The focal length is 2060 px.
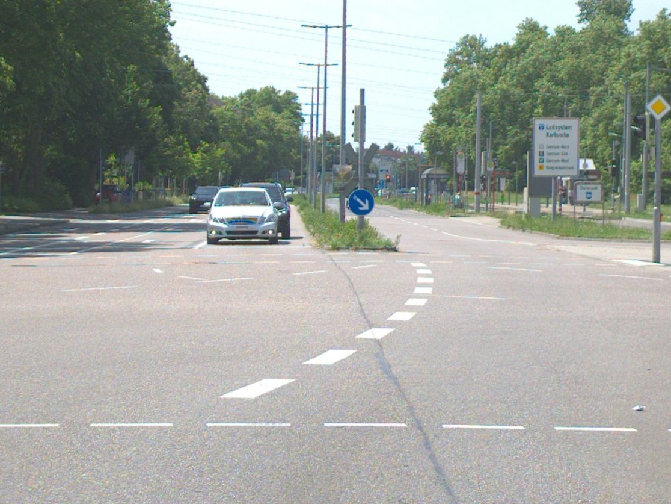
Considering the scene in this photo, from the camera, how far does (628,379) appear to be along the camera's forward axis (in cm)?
1643

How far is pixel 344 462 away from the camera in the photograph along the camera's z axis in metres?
11.1

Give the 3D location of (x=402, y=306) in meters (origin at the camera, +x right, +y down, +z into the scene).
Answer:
(0.84, 0.68, 25.78)

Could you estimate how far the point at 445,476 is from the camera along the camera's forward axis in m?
10.6

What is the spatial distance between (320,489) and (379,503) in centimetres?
52

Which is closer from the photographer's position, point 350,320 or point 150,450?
point 150,450

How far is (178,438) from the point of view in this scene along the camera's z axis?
11989 millimetres

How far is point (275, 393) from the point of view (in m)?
14.8

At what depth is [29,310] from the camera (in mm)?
24365

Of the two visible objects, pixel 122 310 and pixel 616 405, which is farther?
pixel 122 310

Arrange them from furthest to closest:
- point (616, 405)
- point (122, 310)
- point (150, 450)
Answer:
point (122, 310) → point (616, 405) → point (150, 450)

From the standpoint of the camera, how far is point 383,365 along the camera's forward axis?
17282 millimetres

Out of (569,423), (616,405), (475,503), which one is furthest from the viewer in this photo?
(616,405)

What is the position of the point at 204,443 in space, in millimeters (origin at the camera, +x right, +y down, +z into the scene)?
(-747, 1083, 11778)

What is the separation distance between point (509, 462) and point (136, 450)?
6.79 feet

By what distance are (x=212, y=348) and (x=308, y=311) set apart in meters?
5.72

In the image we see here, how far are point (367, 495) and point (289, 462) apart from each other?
1.19 m

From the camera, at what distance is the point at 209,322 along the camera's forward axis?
22.2 m

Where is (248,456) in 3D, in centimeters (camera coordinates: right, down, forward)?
(-48, 111, 1129)

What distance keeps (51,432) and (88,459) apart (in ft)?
3.40

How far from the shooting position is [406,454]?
11.5 m

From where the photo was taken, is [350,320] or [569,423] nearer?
[569,423]

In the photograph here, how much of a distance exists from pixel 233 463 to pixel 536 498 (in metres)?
1.92
